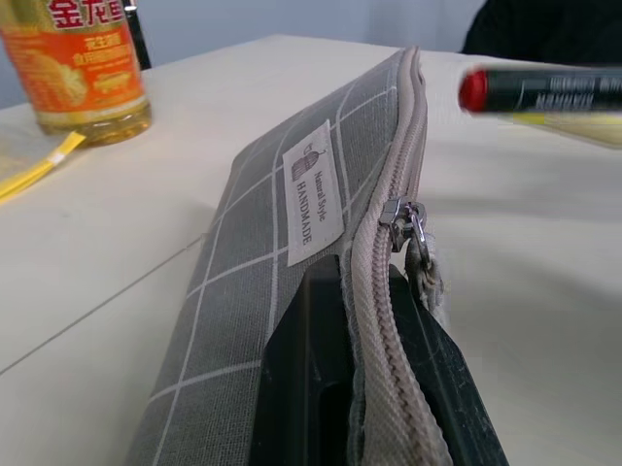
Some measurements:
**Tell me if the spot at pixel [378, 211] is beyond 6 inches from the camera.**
no

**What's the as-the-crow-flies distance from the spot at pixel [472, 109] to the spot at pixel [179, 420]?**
15.1 centimetres

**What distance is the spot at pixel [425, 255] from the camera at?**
8.2 centimetres

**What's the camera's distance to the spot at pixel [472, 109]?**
15.1 centimetres

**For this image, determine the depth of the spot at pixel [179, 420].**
11.2 centimetres

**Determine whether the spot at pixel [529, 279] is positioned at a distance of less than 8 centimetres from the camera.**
no

